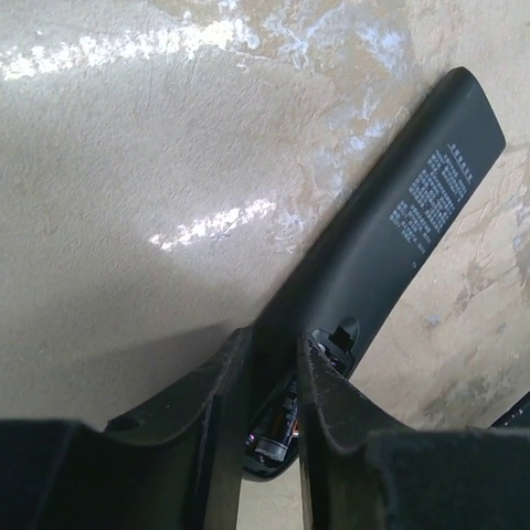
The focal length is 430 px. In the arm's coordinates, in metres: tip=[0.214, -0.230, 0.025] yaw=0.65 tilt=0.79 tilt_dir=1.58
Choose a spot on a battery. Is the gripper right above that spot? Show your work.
Battery: at (276, 427)
Where the gripper would land: (269, 337)
Offset right in the image: about -0.001 m
Offset up in the image: about -0.032 m
Image right, in the arm's axes = (cos(yaw), sin(yaw)) = (cos(0.65), sin(0.65)) = (0.796, 0.605)
Image up, in the arm's axes = (-sin(yaw), cos(yaw)) = (-0.605, 0.796)
Move = offset right * image right + offset up * image up = -0.001 * (0.796, 0.605) + (-0.032) * (-0.605, 0.796) = (0.019, -0.026) m
Target = tip + move = (0.214, -0.230) + (0.019, -0.026) = (0.233, -0.256) m
Length of the move = sqrt(0.019^2 + (-0.026)^2) = 0.032 m
Lined up (within 0.02 m)? 0.032 >= 0.02, so no
